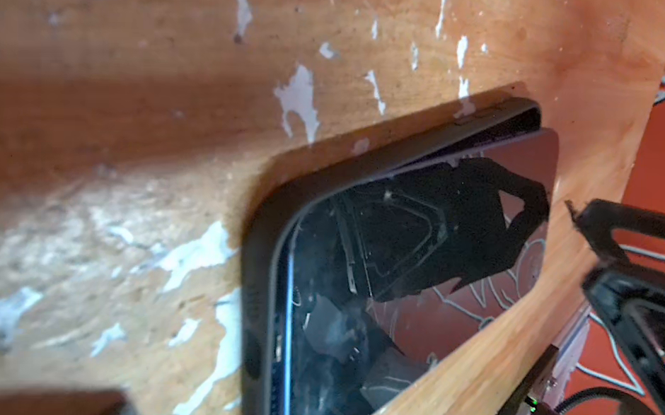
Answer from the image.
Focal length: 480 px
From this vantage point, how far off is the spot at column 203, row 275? 0.105m
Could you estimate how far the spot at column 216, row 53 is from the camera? 0.086m
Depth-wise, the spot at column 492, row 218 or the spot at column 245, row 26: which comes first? The spot at column 245, row 26
